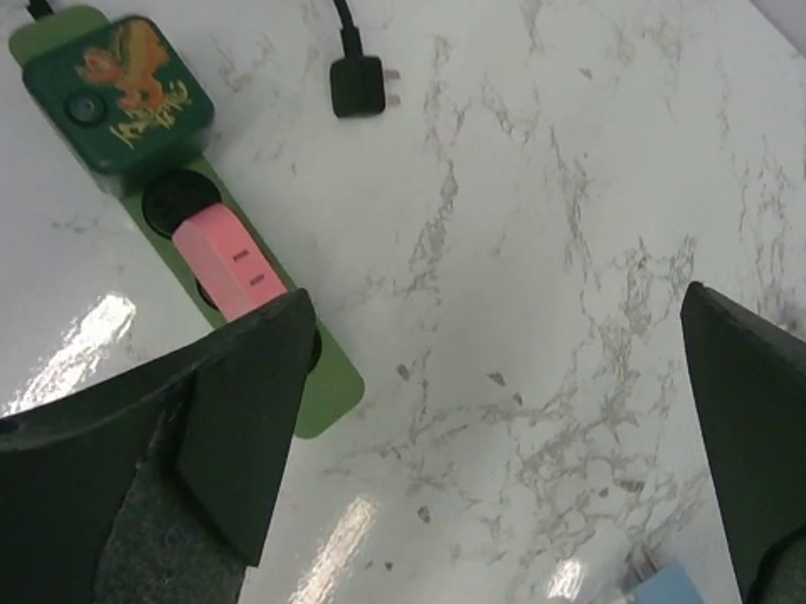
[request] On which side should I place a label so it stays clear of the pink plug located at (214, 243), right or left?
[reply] right
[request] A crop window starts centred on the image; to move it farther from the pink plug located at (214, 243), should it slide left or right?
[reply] right
